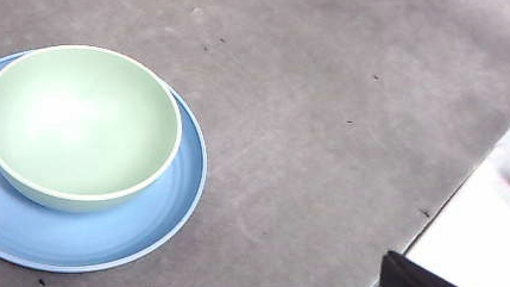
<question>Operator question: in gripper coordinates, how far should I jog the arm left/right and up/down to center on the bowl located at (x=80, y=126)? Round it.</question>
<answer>Move 8 centimeters to the left and 7 centimeters down.</answer>
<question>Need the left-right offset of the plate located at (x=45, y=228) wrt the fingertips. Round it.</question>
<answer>Looks like 10 centimeters to the left.</answer>
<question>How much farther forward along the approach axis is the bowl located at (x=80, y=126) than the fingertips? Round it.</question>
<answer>The bowl located at (x=80, y=126) is 30 centimeters ahead.</answer>
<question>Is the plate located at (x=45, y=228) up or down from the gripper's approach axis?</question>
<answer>Move the gripper down.</answer>
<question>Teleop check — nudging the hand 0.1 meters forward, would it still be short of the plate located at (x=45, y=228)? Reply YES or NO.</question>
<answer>YES</answer>
